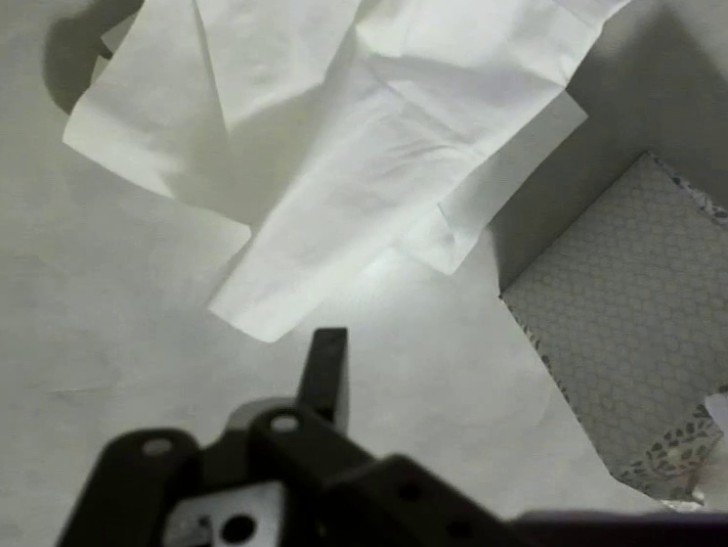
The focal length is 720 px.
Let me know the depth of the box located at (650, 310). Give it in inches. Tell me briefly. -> Somewhere near 12.5 in.
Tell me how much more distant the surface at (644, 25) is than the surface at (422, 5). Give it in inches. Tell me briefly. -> Roughly 3.3 in farther from the camera.
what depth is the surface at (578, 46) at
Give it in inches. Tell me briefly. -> Approximately 12.0 in.
